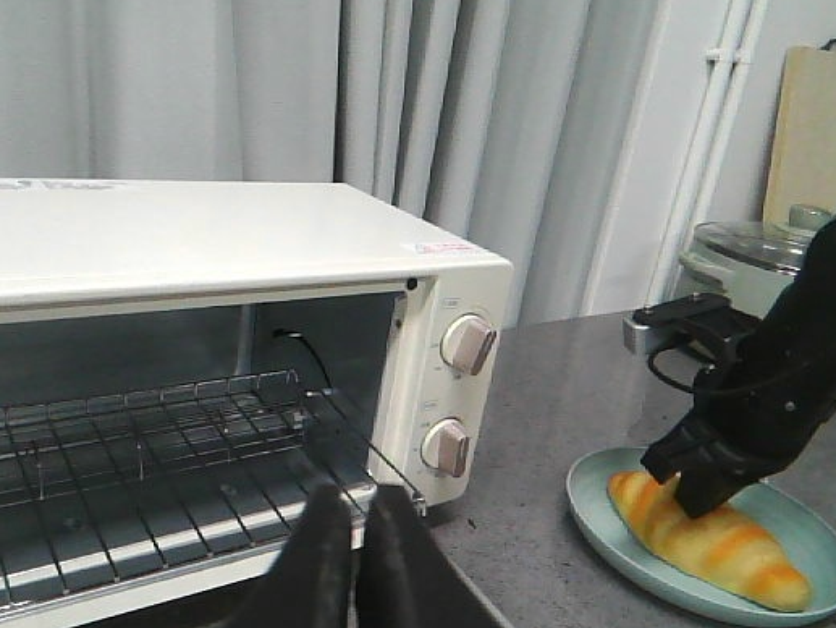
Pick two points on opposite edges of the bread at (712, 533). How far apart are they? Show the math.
True size ≈ 5.6 cm
Edges: (691, 573), (728, 505)
Apparent size = √((728 - 691)² + (573 - 505)²) = 77 px
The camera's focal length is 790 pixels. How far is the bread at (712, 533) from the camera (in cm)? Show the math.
Depth = focal length × true size / apparent size = 790 × 5.6 / 77 = 57.5 cm
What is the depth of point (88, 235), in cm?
42.5
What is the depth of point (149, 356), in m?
0.63
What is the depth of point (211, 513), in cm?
48.1
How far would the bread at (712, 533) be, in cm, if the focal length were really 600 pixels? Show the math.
Depth = focal length × true size / apparent size = 600 × 5.6 / 77 = 43.6 cm
